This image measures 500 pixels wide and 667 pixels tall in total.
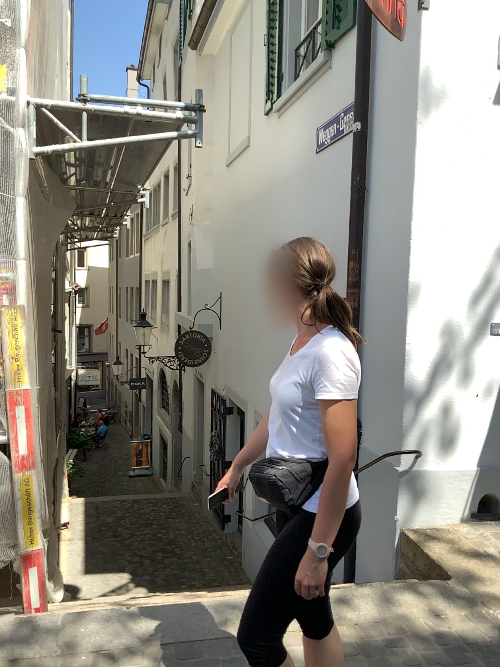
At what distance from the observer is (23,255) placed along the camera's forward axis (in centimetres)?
333

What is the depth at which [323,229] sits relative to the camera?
14.6ft

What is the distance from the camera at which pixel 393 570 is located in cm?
351

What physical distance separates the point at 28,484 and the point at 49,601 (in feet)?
2.44

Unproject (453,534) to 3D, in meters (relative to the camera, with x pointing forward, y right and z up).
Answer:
(3.36, 1.22, -1.22)

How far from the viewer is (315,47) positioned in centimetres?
452

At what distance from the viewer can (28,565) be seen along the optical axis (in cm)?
337

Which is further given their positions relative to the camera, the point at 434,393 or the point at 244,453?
the point at 434,393

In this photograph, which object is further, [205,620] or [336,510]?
[205,620]

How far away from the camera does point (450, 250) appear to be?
337 cm

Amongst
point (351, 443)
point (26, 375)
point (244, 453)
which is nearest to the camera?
point (351, 443)

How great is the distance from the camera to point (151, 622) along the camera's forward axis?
2.41 metres

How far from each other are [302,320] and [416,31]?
252cm

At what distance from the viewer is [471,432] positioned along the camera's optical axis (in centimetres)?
348

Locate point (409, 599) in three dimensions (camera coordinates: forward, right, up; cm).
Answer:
(266, 76, -128)

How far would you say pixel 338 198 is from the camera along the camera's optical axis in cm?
432

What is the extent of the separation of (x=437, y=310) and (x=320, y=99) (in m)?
2.15

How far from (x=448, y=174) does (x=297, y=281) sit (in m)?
2.21

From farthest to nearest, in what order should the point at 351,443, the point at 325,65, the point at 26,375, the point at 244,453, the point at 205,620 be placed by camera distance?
1. the point at 325,65
2. the point at 26,375
3. the point at 205,620
4. the point at 244,453
5. the point at 351,443

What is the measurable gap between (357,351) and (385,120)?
264 centimetres

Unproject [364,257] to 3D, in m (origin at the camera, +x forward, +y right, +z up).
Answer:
(3.83, 0.78, 0.51)

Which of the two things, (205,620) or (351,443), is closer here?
(351,443)

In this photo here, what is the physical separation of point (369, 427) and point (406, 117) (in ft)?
6.63
